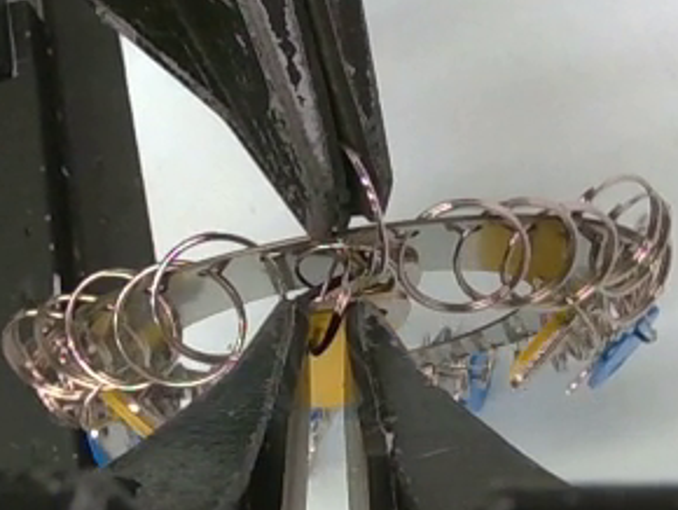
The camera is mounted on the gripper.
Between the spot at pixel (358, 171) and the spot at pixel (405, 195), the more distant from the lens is the spot at pixel (405, 195).
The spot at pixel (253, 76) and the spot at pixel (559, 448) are 24.2 cm apart.
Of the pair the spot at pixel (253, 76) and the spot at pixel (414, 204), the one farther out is the spot at pixel (414, 204).
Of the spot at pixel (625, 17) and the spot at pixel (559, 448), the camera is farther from the spot at pixel (625, 17).
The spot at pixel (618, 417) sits 34.3 cm from the camera.
